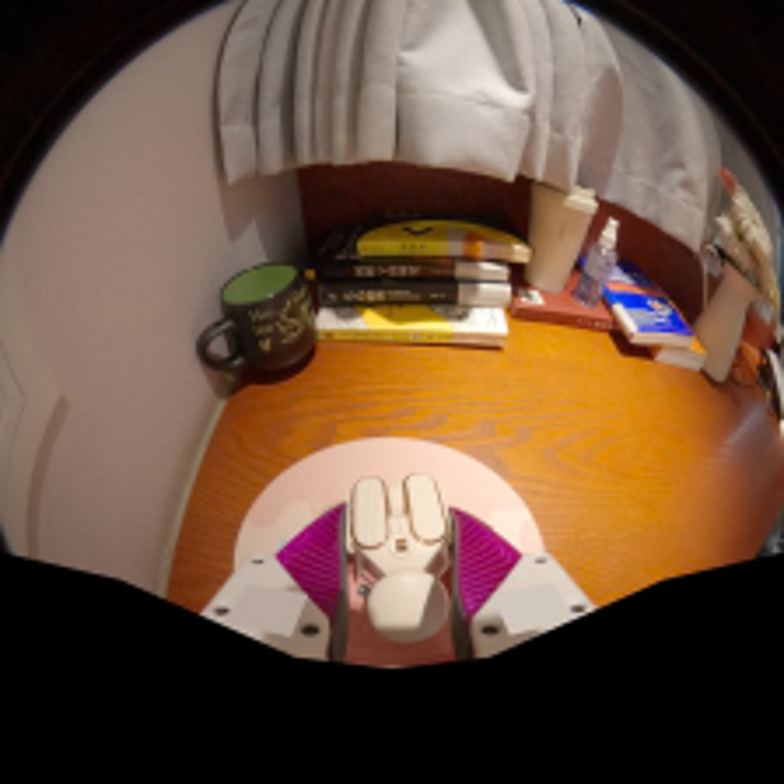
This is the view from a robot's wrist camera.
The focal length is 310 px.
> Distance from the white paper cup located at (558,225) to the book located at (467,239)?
about 4.7 in
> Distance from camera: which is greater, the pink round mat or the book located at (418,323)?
the book
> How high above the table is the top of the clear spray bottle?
about 5.8 in
